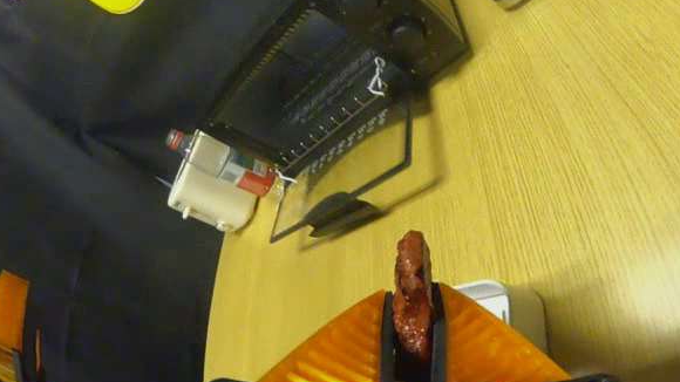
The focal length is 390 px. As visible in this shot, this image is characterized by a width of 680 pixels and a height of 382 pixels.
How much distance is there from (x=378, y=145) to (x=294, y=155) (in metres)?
0.149

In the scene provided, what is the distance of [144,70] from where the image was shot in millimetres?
815

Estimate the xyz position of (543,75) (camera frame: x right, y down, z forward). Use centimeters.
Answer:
(16.7, -10.6, 26.4)

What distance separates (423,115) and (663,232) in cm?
28.5

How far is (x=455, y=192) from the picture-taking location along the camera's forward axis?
30.5cm

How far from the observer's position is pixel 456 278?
0.869 feet

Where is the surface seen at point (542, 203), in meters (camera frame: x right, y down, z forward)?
(0.134, 0.013, 0.227)

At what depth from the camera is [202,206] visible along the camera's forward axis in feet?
2.247

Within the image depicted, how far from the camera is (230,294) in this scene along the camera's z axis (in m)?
0.677

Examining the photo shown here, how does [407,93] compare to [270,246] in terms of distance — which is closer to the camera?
[407,93]

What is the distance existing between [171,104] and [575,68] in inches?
36.93

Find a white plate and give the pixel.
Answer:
(494, 295)

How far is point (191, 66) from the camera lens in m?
0.799

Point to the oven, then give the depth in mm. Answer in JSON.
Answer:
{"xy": [367, 22], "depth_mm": 330}

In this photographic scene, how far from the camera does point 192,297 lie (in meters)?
1.201

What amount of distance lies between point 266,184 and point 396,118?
11.79 inches

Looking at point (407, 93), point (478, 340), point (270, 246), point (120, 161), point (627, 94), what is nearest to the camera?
point (478, 340)

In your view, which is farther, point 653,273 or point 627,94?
point 627,94

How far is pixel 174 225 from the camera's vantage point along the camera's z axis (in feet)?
4.333
